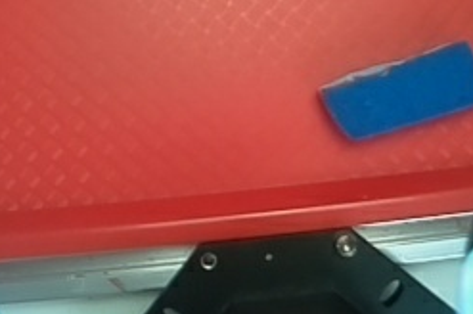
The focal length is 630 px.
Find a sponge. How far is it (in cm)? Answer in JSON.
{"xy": [408, 90], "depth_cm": 26.2}
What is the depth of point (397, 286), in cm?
26.9
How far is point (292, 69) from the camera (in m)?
0.29
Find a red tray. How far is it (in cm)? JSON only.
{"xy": [41, 209], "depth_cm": 27.6}
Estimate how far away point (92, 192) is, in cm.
27.8
